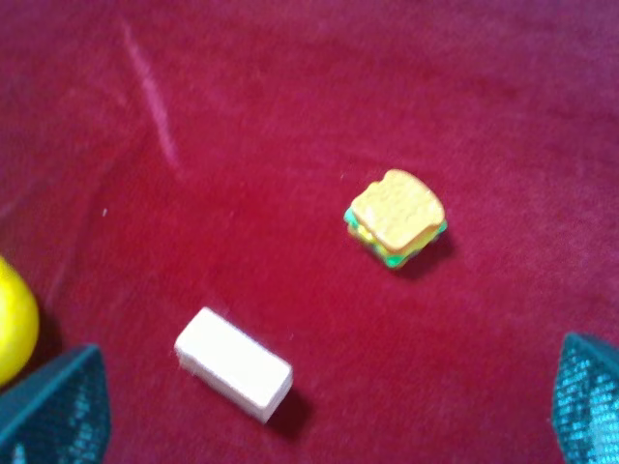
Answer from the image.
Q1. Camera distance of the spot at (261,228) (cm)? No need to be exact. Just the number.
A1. 41

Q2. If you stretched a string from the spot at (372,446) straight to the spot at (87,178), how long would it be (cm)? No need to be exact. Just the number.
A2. 27

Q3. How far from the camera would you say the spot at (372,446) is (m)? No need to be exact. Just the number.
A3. 0.34

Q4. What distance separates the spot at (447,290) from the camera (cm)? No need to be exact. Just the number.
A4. 39

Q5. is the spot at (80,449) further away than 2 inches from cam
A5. Yes

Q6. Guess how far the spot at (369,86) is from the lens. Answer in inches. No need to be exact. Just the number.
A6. 19

